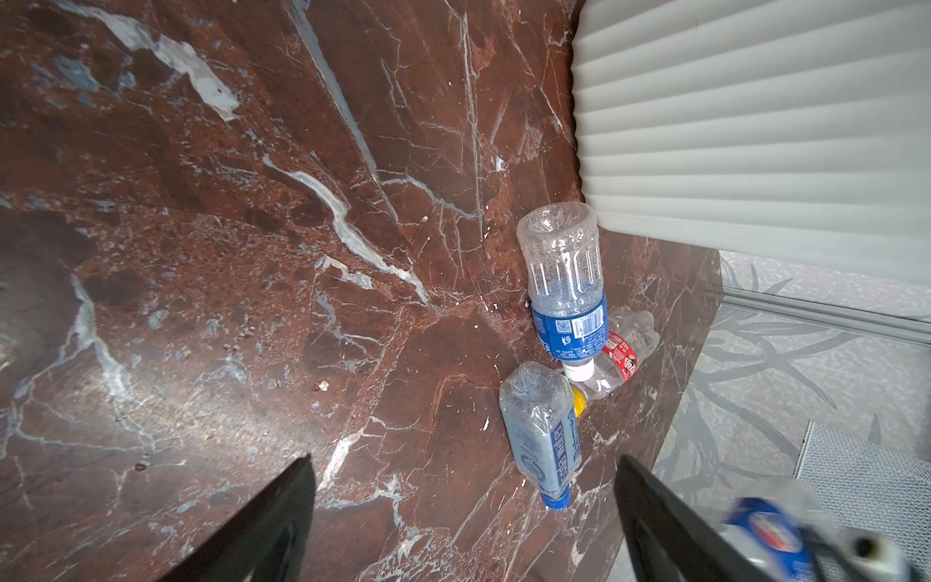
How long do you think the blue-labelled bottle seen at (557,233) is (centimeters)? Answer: 16.3 cm
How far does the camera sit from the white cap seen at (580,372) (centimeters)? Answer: 31.9 cm
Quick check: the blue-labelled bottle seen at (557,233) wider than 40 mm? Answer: Yes
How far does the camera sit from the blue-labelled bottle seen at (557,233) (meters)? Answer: 0.242 m
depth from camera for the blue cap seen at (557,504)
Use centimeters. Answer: 35.0 cm
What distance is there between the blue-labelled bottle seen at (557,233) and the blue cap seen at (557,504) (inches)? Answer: 10.9 in
